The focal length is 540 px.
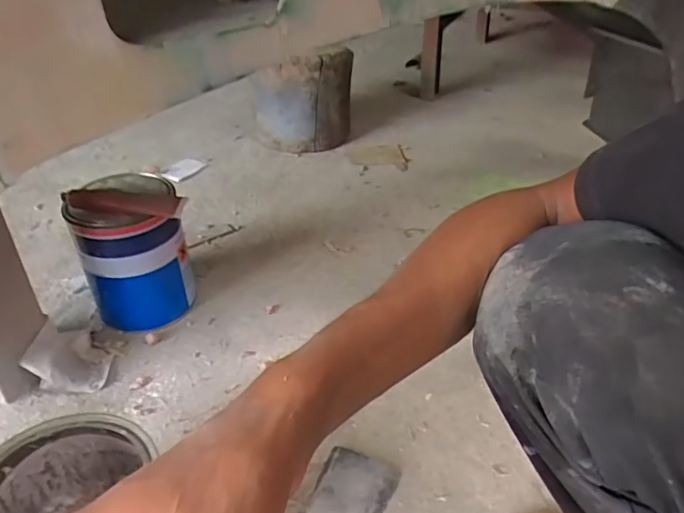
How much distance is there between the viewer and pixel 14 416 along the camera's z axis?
75.5 centimetres

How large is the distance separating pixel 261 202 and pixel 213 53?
0.90m

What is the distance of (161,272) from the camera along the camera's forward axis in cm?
86.7

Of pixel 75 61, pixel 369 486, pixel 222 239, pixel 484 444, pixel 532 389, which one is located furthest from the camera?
pixel 222 239

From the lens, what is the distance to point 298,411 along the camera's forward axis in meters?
0.21

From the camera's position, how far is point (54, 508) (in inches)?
21.71

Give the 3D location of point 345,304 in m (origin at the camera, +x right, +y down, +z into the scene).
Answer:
(0.007, 0.087, 0.969)

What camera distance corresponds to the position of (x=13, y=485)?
498 millimetres

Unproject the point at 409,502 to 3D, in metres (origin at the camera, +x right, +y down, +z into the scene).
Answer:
(0.080, 0.293, 0.643)

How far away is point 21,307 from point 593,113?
1.24 meters

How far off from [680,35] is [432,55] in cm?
80.4

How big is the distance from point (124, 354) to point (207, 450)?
722 mm

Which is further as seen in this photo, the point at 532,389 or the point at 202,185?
the point at 202,185

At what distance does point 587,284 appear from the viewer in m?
0.25

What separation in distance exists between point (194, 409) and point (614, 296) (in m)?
0.65

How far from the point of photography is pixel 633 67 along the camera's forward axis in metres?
1.16

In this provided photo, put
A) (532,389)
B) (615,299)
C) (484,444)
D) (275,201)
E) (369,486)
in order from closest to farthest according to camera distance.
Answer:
(615,299)
(532,389)
(369,486)
(484,444)
(275,201)

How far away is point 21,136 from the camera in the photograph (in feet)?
1.09

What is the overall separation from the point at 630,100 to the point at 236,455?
1.33 meters

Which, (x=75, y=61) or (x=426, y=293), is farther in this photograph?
(x=75, y=61)

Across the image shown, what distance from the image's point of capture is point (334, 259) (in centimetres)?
105.7

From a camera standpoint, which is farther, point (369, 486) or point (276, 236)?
point (276, 236)

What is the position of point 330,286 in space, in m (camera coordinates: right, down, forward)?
(-0.021, 0.055, 0.988)
